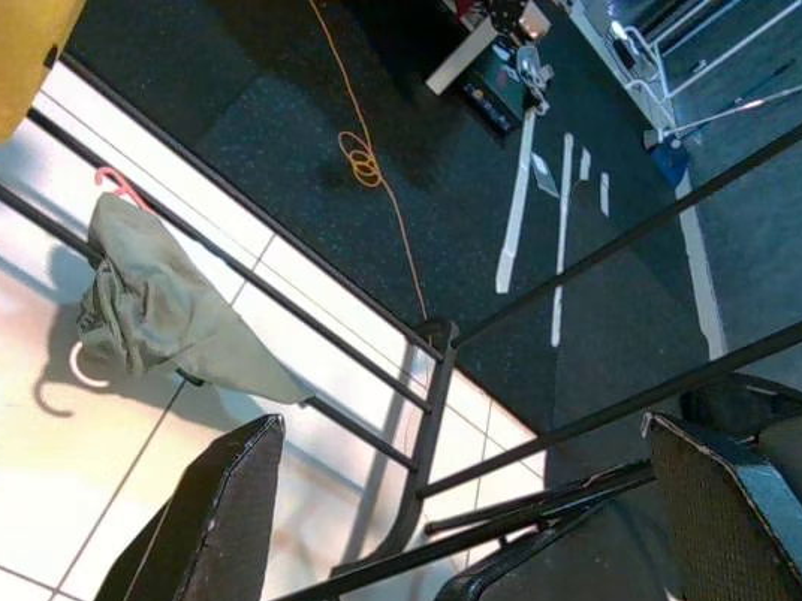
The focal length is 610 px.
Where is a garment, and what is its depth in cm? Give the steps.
Position in the image: (150, 313)
Endpoints: (125, 366), (213, 289)
Size in the image = √((213 − 125)² + (366 − 289)²) = 117 px
Real size ≈ 13.5 cm
Distance from the camera = focal length × real size / size in the image = 610 × 13.5 / 117 = 70.4 cm
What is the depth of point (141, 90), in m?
0.98
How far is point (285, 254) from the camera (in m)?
1.07
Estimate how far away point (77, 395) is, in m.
0.73
